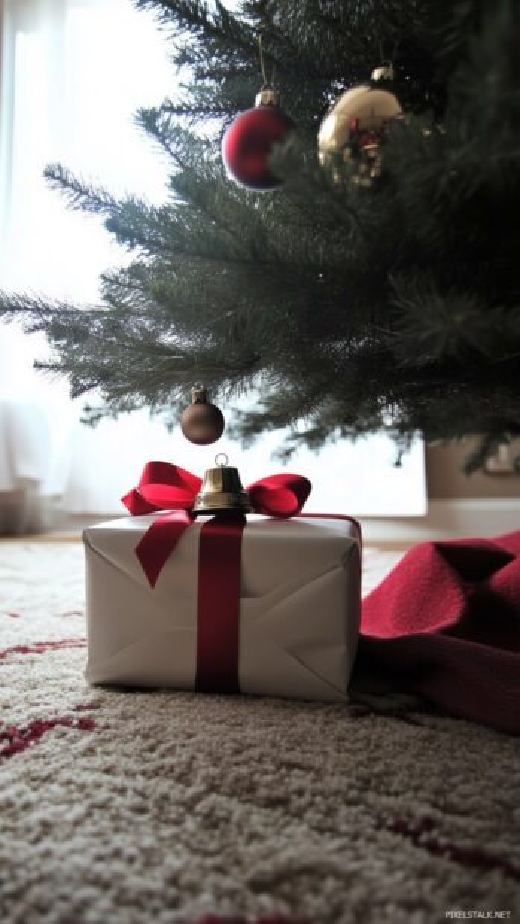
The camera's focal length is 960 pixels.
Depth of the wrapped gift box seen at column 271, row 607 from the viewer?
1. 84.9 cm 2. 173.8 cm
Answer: 1
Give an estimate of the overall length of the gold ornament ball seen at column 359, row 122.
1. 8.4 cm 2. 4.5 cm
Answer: 1
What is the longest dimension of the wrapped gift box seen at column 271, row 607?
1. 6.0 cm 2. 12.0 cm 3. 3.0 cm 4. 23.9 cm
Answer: 4
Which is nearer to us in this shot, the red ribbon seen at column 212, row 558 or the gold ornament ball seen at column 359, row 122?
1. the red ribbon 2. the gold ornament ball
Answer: 2
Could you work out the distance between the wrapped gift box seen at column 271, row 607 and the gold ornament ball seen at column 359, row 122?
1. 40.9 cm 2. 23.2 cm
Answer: 1
